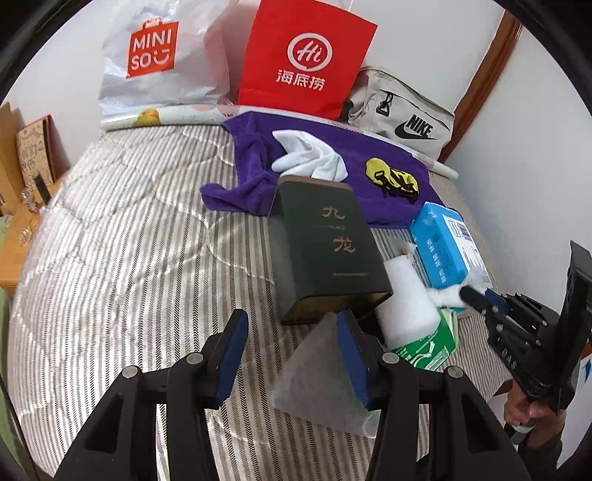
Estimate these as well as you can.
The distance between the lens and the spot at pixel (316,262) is 152 millimetres.
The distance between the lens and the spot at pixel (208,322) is 169 millimetres.
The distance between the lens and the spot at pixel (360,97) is 409 millimetres.
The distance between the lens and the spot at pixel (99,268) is 158 millimetres.
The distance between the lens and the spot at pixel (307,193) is 191 millimetres.
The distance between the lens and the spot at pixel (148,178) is 232 millimetres.
